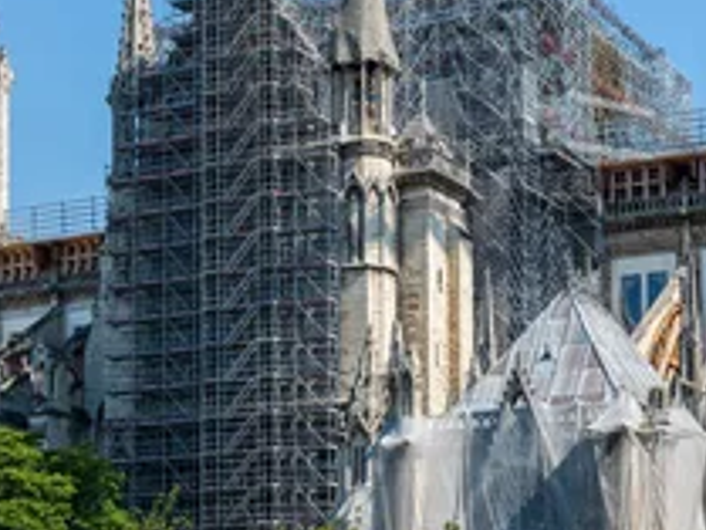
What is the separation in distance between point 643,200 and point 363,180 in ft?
38.5

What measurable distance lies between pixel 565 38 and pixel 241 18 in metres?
10.1

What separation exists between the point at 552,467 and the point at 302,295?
41.1 feet

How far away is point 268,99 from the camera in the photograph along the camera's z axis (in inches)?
2666

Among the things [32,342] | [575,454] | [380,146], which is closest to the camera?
[575,454]

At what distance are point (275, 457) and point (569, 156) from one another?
511 inches

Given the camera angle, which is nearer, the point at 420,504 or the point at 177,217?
the point at 420,504

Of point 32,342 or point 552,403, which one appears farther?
point 32,342

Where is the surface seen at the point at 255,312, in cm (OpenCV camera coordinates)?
(-241, 116, 6602)

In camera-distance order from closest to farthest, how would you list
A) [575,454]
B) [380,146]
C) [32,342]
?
[575,454] → [380,146] → [32,342]

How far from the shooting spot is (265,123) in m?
67.2

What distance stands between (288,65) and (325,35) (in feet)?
7.10

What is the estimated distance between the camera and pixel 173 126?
69.7 metres

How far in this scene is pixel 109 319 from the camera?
70495 millimetres

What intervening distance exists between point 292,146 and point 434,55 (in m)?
6.89

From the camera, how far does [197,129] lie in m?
68.8

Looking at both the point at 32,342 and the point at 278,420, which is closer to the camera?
the point at 278,420

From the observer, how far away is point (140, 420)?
225ft

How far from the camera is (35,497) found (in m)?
64.7

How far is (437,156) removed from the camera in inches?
2625

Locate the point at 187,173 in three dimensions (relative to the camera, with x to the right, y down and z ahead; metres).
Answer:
(-4.23, -2.33, 68.71)

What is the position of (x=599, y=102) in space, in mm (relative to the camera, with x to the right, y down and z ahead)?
(6938, -4563, 75307)

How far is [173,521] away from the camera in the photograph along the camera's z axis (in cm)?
6398
